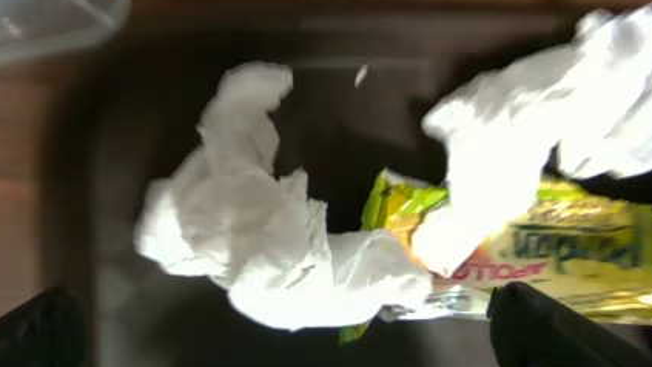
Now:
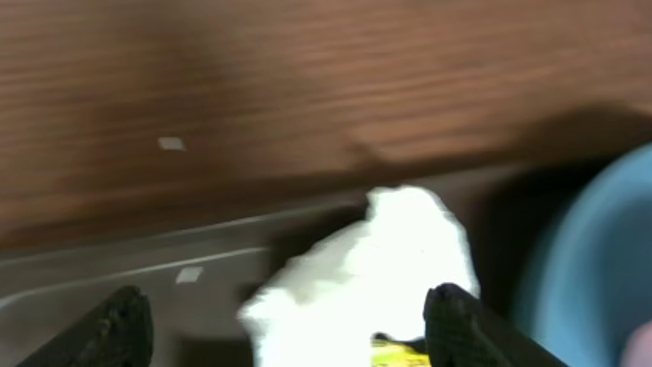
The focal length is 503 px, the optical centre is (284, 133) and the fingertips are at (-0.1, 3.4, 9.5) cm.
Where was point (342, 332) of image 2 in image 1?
[531, 154]
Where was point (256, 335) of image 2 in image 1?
[447, 142]
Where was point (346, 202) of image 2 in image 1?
[536, 28]
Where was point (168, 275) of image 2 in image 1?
[343, 70]
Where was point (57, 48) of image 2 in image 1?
out of view
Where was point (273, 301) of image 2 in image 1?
[461, 112]
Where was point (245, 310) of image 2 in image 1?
[427, 118]
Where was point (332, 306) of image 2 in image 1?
[532, 123]
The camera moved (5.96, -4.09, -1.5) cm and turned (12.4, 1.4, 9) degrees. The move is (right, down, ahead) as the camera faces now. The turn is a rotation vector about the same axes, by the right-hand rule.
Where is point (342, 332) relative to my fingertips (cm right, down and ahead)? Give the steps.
Match in image 1: (531, 154)
Lens distortion: small
With the camera's turn undone = (531, 154) rotated by (-12.4, -1.4, -9) degrees = (531, 225)
Parallax in x = 531 - 342 = 189 px
Pixels from centre = 531 - 284 = 247 px
Depth = (focal length · move right - pixels from centre · move ahead) / parallax = (503 · 5.96 - 247 · (-1.5)) / 189 = (2997.88 - (-370.5)) / 189 = 3368.38 / 189 = 17.8 cm
Right of the camera = (x - centre x) · depth / focal length = (342 - 284) · 17.8 / 503 = 2.1 cm
Down from the camera = (y - centre y) · depth / focal length = (332 - 133) · 17.8 / 503 = 7.0 cm
From the fingertips = (right, down, depth) - fingertips = (2.1, 7.0, 17.8) - (-0.1, 3.4, 9.5) = (2.2, 3.6, 8.3) cm
Between the fingers? no
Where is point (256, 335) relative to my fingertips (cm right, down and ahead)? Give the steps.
Match in image 1: (447, 142)
Lens distortion: small
With the camera's turn undone = (447, 142) rotated by (-12.4, -1.4, -9) degrees = (445, 227)
Parallax in x = 445 - 256 = 189 px
Pixels from centre = 445 - 284 = 161 px
Depth = (focal length · move right - pixels from centre · move ahead) / parallax = (503 · 5.96 - 161 · (-1.5)) / 189 = (2997.88 - (-241.5)) / 189 = 3239.38 / 189 = 17.1 cm
Right of the camera = (x - centre x) · depth / focal length = (256 - 284) · 17.1 / 503 = -1.0 cm
Down from the camera = (y - centre y) · depth / focal length = (335 - 133) · 17.1 / 503 = 6.9 cm
From the fingertips = (right, down, depth) - fingertips = (-1.0, 6.9, 17.1) - (-0.1, 3.4, 9.5) = (-0.9, 3.5, 7.6) cm
Between the fingers? no
